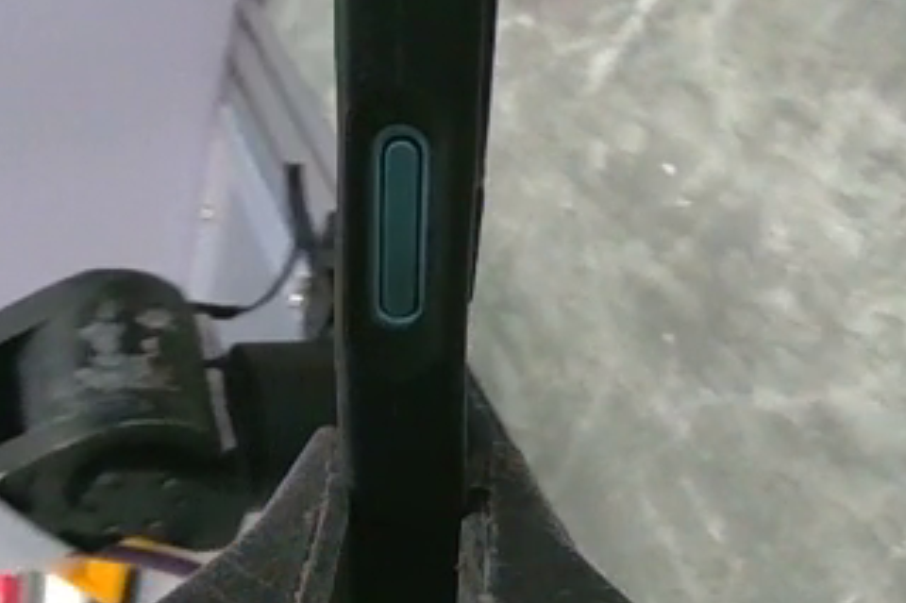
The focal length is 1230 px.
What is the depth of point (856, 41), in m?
0.265
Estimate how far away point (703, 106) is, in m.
0.313
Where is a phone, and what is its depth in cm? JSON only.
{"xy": [420, 60], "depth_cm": 10.0}
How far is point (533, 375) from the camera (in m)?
0.394
